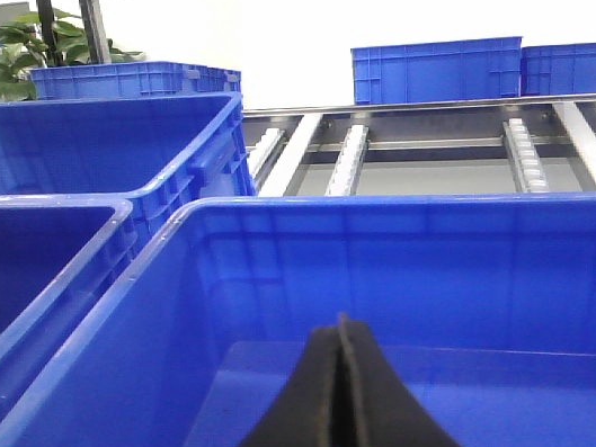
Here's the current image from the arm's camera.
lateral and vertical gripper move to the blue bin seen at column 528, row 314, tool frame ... Right by 7 in and down by 7 in.
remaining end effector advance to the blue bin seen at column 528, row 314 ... 13 in.
